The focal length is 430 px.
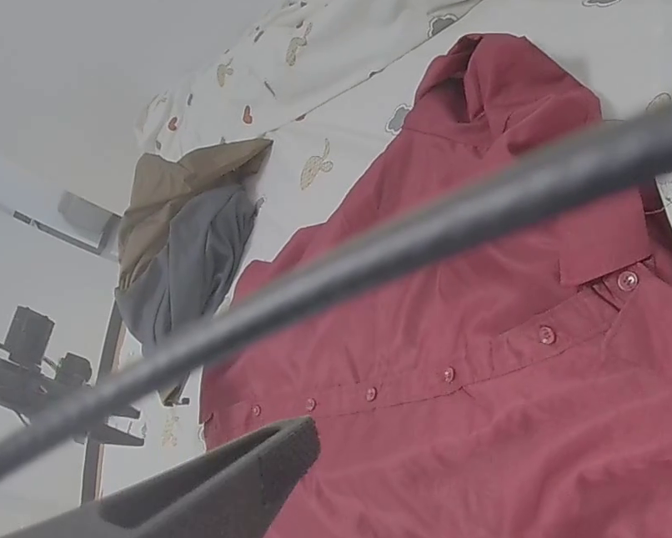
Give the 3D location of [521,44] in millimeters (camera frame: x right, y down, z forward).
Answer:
(141, -185, 302)

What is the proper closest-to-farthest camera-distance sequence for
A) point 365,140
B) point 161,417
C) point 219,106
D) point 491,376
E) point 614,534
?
point 614,534
point 491,376
point 365,140
point 161,417
point 219,106

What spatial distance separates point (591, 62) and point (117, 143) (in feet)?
6.278

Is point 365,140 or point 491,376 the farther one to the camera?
point 365,140

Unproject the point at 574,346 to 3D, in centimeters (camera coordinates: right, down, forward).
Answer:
(13.7, 5.0, 22.9)

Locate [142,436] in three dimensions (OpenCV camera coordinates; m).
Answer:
(-0.412, 0.338, 0.901)

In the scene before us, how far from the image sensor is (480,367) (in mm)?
285

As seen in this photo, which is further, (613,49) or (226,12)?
(226,12)

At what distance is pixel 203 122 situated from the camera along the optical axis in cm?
112.8

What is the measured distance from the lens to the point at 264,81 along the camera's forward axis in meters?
0.884

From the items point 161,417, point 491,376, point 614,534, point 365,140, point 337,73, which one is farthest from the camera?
point 161,417

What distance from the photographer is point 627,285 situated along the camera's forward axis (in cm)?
20.7

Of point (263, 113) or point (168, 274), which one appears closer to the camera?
point (168, 274)

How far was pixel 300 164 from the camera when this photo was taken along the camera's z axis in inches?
27.37

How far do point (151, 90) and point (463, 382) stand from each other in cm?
157.1

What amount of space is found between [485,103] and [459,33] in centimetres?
20.4

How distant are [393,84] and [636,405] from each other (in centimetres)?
50.2

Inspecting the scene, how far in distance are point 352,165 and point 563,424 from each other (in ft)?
1.378

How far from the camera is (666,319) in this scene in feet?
0.590

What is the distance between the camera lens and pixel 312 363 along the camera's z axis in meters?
0.470

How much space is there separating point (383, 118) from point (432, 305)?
294 millimetres

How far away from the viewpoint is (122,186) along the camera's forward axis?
207.3cm

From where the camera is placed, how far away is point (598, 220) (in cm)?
22.6
